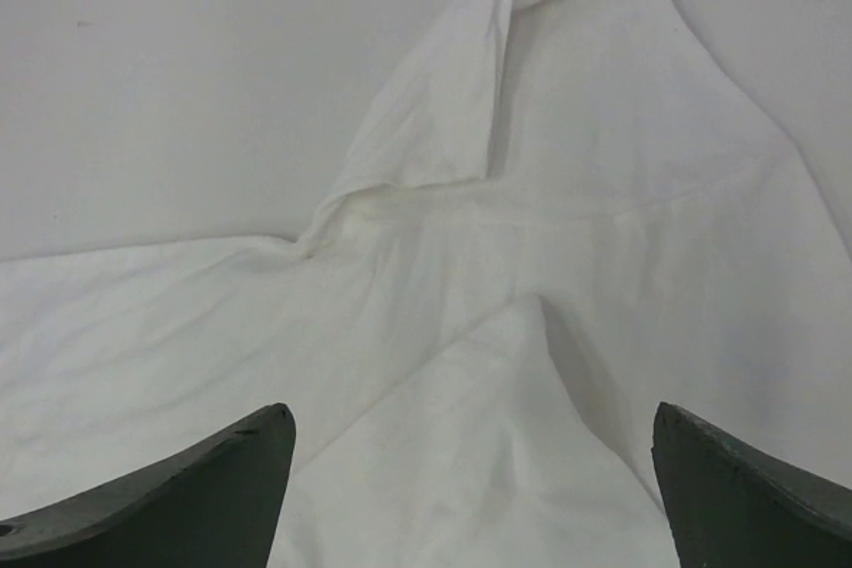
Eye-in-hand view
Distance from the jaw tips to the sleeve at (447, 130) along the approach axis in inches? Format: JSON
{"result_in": 6.3}
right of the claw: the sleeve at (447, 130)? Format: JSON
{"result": false}
